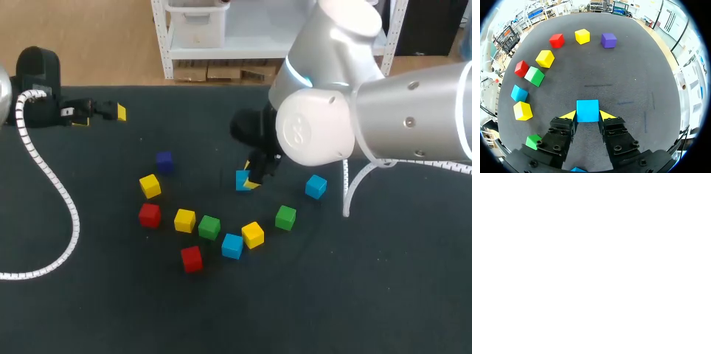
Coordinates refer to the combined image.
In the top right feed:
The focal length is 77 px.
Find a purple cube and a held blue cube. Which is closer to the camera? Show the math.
Purple cube: pixel (608, 40), depth ≈ 15.5 cm
Held blue cube: pixel (587, 109), depth ≈ 10.0 cm
Comparison: 10.0 < 15.5
Closer: held blue cube
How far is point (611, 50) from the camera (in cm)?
17.6
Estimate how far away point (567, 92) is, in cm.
13.5
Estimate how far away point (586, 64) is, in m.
0.16
